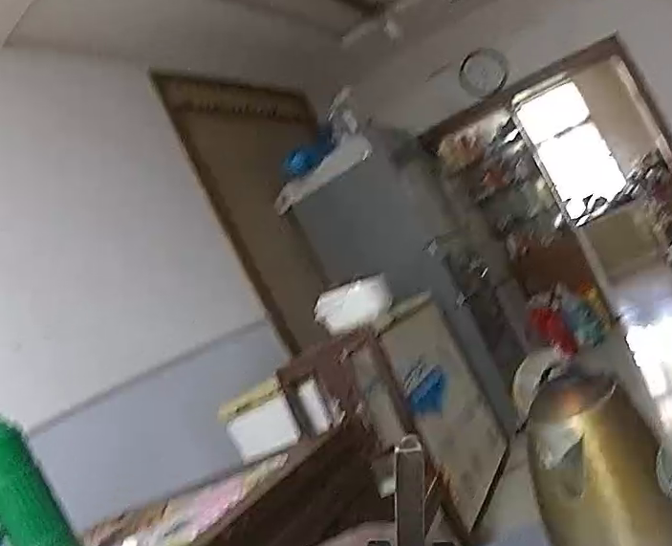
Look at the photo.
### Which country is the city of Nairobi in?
Nairobi is in Kenya.

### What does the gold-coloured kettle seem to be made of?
Shiny metal

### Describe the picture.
A tilted, blurry view of a room shows a tall grey cabinet-like unit, a wall clock, a gold-coloured kettle, a green object at the left edge and a doorway leading to a bright window.

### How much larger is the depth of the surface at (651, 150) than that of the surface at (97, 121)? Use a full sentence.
Measured from the camera, the surface at (651, 150) sits behind the surface at (97, 121) by 5.7 feet.

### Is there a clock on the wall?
Yes, a round clock hangs high on the wall.

